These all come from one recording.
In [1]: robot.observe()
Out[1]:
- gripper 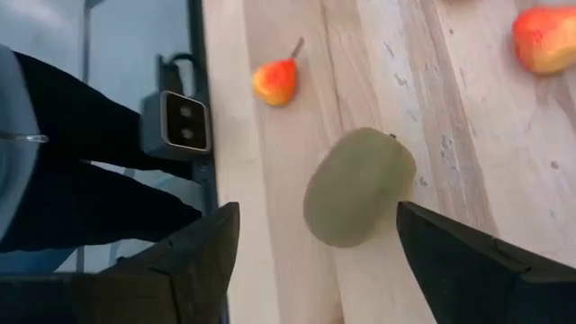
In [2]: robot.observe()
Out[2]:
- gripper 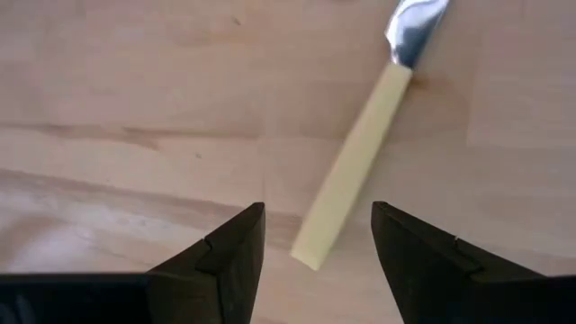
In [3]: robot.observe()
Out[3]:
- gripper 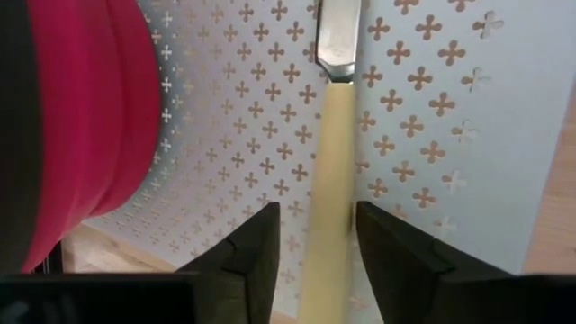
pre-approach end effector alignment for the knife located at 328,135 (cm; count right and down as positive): [0.3, -2.9]
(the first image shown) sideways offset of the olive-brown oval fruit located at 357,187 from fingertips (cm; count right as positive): 2.4
